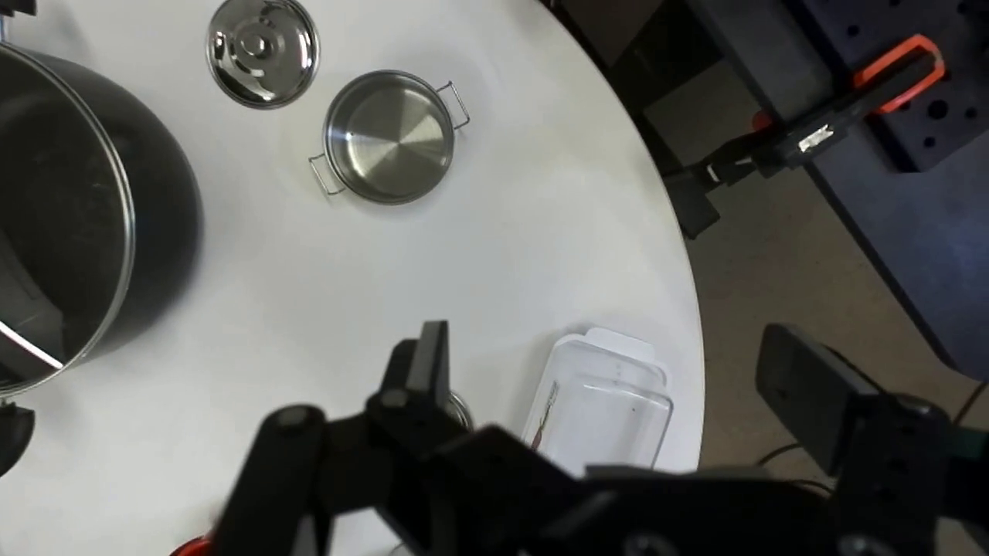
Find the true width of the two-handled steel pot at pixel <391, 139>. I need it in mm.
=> 102
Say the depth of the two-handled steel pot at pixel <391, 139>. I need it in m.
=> 0.455
